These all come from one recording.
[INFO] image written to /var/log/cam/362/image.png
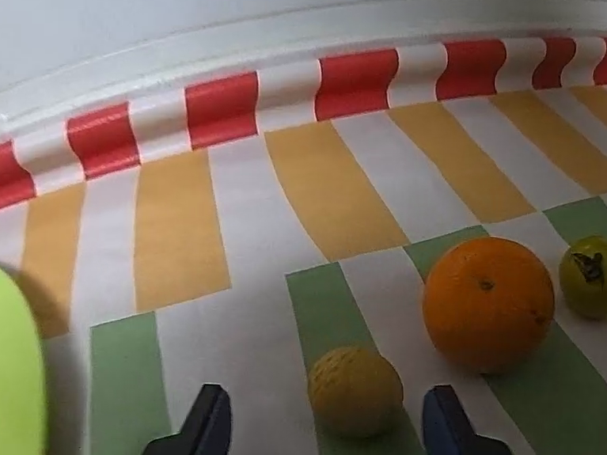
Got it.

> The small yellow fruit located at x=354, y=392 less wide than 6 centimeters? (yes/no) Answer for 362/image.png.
Yes.
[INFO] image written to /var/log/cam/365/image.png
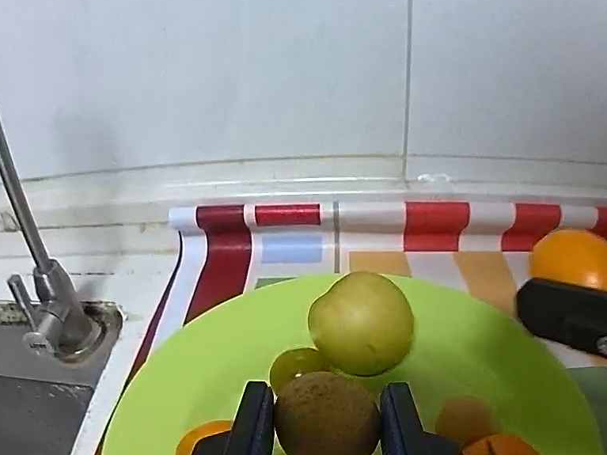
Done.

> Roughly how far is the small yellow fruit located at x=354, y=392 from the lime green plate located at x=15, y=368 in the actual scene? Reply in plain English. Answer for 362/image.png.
Somewhere around 11.3 centimeters.
